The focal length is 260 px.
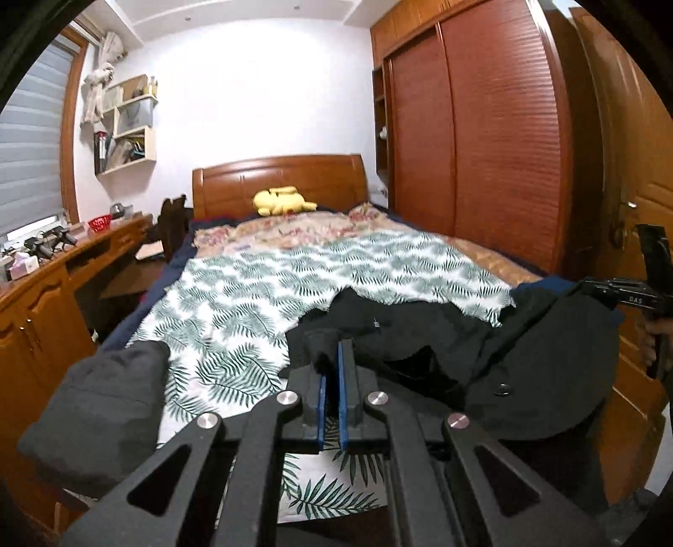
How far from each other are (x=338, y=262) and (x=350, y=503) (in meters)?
0.89

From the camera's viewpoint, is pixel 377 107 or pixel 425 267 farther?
pixel 377 107

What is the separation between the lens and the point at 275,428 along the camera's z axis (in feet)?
0.21

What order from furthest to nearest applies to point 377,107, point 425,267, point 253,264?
1. point 377,107
2. point 253,264
3. point 425,267

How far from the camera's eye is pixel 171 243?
1.25 metres

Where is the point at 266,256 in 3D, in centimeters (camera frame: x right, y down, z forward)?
(-31.6, -11.4, 117.1)

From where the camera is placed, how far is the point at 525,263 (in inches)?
32.01

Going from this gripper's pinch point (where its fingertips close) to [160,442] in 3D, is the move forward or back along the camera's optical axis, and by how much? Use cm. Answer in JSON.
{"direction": "forward", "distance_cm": 15.5}

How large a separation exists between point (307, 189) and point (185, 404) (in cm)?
189.3

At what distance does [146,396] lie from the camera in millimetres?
332

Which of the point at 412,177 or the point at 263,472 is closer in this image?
the point at 263,472

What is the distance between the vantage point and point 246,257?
45.45 inches

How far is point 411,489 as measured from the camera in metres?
0.04

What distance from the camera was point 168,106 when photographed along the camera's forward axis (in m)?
1.46

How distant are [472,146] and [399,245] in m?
0.66

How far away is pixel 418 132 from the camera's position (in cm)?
143.1

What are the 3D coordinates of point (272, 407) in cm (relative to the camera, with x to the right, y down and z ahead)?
(-2.0, 4.0, 7.3)

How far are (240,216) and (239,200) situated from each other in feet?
0.43

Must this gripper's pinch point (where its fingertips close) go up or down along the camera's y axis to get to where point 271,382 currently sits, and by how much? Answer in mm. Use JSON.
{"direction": "down", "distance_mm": 154}

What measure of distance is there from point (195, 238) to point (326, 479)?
5.372 ft

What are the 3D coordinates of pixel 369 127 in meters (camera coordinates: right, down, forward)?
(0.329, -1.405, 2.061)

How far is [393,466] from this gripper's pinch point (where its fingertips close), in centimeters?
8.0

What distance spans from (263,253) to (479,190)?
111.1cm

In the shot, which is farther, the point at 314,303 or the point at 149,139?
the point at 149,139

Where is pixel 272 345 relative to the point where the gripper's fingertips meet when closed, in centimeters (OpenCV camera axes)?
(-13.8, 11.2, 42.9)

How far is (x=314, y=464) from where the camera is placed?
0.27 meters

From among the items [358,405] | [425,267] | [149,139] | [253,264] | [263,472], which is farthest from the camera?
[149,139]
